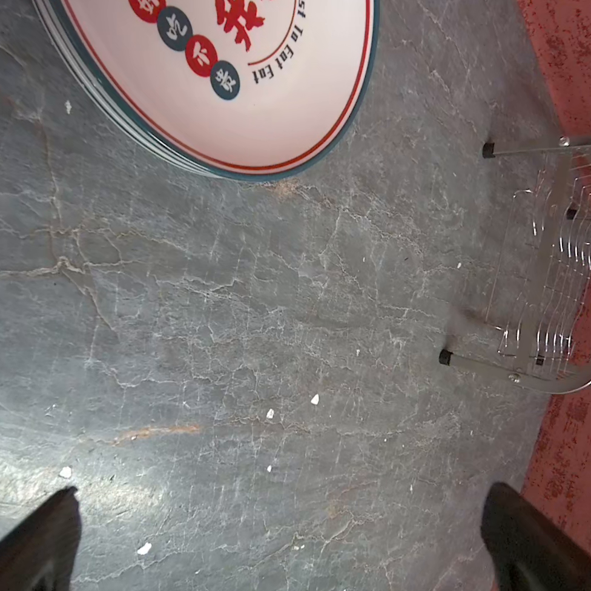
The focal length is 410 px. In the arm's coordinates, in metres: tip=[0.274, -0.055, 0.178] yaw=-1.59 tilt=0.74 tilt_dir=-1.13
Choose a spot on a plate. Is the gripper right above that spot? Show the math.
Plate: at (208, 19)
Where the gripper would land: (85, 332)
Error right in the picture ≈ 0.061 m
Error up in the picture ≈ 0.152 m
Picture right, in the arm's axes = (cos(yaw), sin(yaw)) = (cos(-1.59), sin(-1.59)) = (-0.019, -1.000)
Picture up, in the arm's axes = (-sin(yaw), cos(yaw)) = (1.000, -0.019)
Move = error right · picture right + error up · picture up = 0.061 · (-0.019, -1.000) + 0.152 · (1.000, -0.019) = (0.151, -0.064) m
New position = tip + move = (0.274, -0.055) + (0.151, -0.064) = (0.425, -0.119) m
Length of the move = √(0.151² + (-0.064)²) = 0.164 m
Lined up (within 0.02 m)? 0.164 ≥ 0.02, so no
